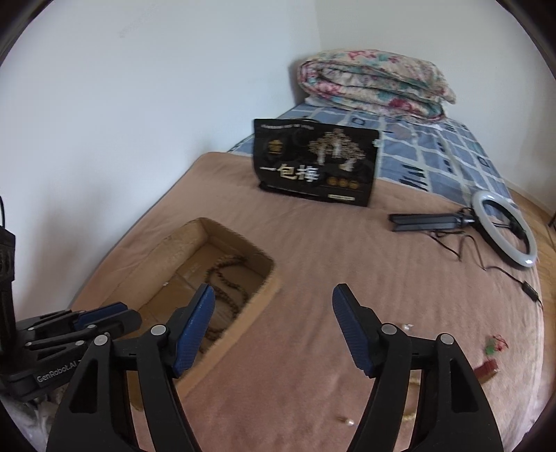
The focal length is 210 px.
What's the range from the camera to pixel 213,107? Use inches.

about 21.7 in

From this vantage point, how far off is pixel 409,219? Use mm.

about 330 mm

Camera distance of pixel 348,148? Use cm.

about 33.2 cm

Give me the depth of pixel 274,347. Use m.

about 0.240 m

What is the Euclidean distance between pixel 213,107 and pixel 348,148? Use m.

about 0.445 m

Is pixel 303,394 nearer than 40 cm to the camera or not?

yes

